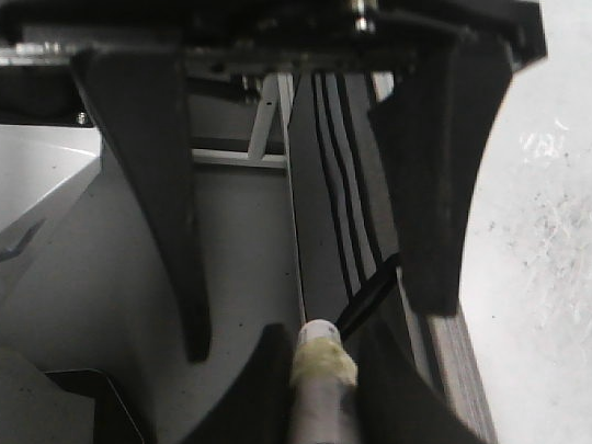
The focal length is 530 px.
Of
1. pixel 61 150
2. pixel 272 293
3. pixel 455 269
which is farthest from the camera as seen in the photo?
pixel 272 293

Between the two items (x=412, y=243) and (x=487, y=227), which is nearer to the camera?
(x=412, y=243)

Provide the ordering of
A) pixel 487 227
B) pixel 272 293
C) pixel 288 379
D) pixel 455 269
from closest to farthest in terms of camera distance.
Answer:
pixel 288 379, pixel 455 269, pixel 487 227, pixel 272 293

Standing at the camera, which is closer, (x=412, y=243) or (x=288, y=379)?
(x=288, y=379)

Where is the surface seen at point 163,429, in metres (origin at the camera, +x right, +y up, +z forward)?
(-0.261, -0.410, 1.089)

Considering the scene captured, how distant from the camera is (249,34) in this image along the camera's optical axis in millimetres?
127

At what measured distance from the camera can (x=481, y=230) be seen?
31.7cm

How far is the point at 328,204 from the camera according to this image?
2.088 feet

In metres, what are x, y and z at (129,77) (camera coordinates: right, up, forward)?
(-0.034, 0.030, 0.113)

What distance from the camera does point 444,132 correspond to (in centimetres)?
13.3

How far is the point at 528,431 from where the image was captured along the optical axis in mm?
262

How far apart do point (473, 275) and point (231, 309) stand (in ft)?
3.124

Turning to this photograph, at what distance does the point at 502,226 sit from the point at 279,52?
221mm

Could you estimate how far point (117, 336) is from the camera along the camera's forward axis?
1.162 m

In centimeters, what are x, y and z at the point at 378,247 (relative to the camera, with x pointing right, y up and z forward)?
(7.6, -2.3, 49.2)

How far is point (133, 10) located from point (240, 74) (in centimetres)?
3.7

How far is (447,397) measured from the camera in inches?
11.46

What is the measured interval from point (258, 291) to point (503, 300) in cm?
96.9

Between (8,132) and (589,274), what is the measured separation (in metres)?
0.413

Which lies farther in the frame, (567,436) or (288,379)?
(567,436)

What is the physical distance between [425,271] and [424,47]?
0.059 metres

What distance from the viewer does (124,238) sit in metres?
1.275

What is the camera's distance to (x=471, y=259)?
0.314 m
